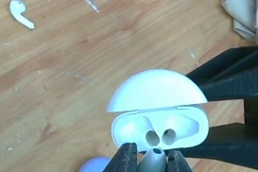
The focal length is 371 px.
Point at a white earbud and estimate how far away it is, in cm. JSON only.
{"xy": [18, 9], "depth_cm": 37.5}
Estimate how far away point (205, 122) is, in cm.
18.0
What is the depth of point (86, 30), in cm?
41.0
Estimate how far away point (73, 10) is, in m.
0.408
